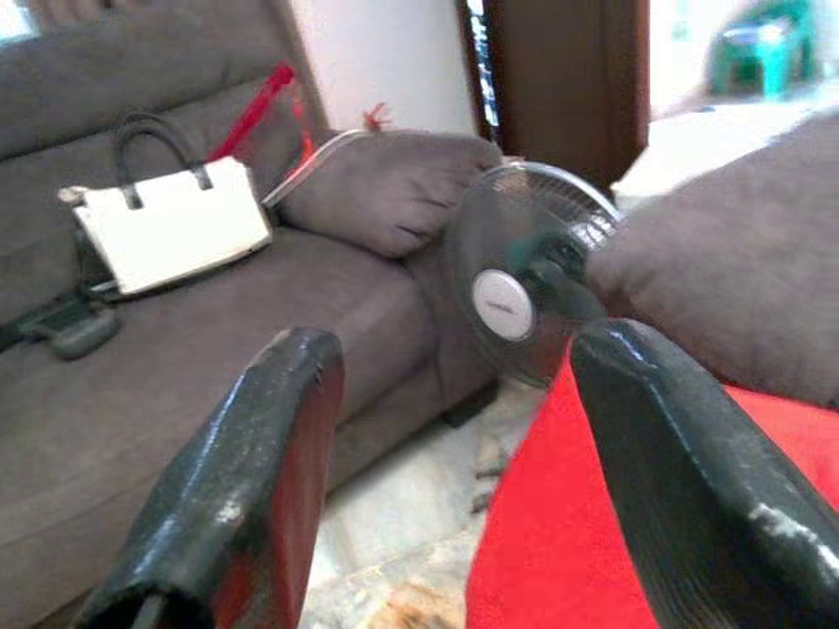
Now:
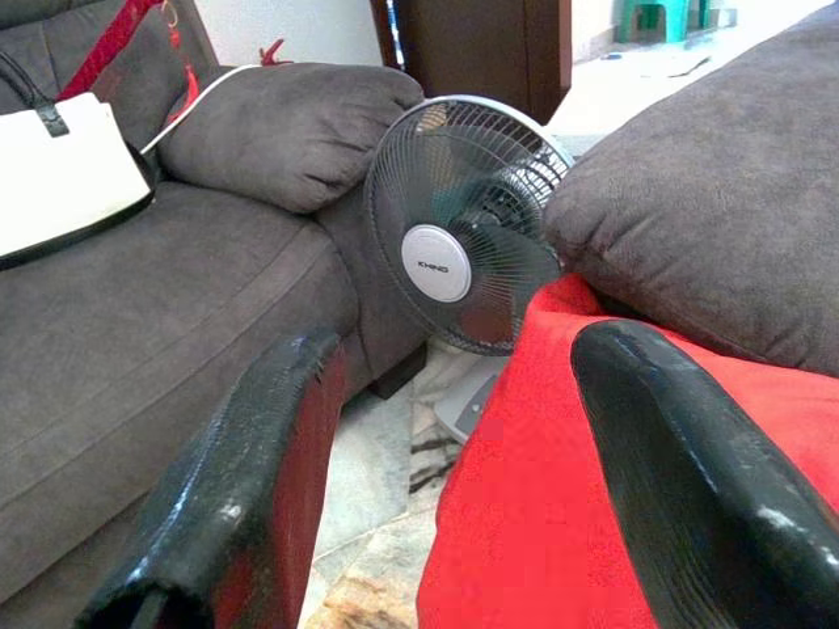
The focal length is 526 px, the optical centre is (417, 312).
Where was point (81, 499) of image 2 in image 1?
hidden
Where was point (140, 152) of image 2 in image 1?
[263, 202]
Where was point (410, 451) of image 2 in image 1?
[475, 477]
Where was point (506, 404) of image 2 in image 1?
[546, 421]
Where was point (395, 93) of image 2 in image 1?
[476, 159]
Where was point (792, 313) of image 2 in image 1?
[782, 355]
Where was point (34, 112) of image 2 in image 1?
[190, 172]
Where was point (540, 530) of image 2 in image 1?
[567, 525]
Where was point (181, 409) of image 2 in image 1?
hidden
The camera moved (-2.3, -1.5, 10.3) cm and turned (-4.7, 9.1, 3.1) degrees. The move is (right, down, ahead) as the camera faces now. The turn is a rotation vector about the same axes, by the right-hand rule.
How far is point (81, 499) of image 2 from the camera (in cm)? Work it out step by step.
Match in image 1: hidden, so can't triangulate
Depth by eye ≈ 59.3 cm
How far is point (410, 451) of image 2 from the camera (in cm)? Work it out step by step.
Match in image 1: (475, 477)
Lens distortion: small
Corrected for the turn = (475, 477) rotated by (4.7, -9.1, -3.1) degrees = (398, 429)
Shift in y = 429 - 451 = -22 px
Pixels from centre = 429 - 312 = 117 px
Depth = (focal length * move down - pixels from centre * move ahead) / shift = (526 * (-1.5) - 117 * 10.3) / (-22) = (-789 - 1205.1) / (-22) = -1994.1 / (-22) = 90.6 cm
